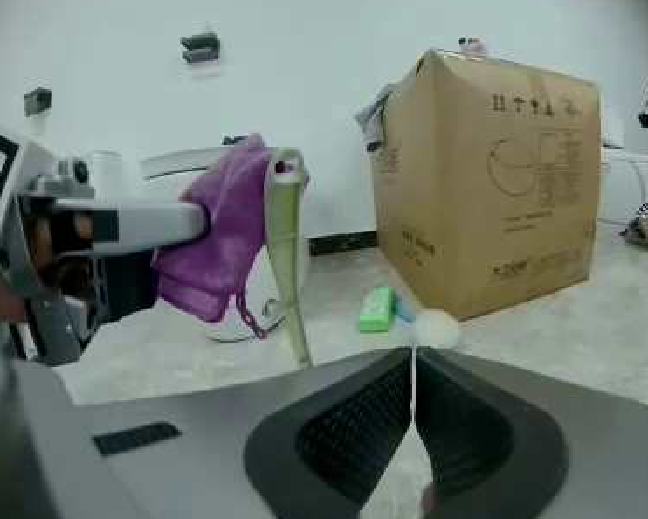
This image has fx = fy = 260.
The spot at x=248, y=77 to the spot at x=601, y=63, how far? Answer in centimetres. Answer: Approximately 246.1 cm.
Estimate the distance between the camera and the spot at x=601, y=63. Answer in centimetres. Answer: 88.7 cm.
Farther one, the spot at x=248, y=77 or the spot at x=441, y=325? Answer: The spot at x=248, y=77 is the more distant one.
